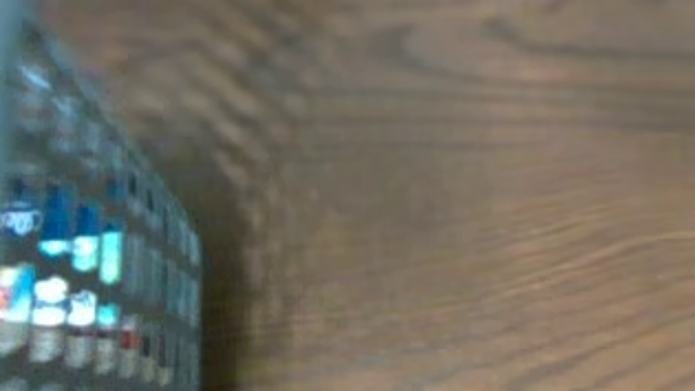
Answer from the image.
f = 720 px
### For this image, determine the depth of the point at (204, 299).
About 0.471 m.

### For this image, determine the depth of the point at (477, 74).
About 0.489 m.

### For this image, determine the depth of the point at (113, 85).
About 0.535 m.

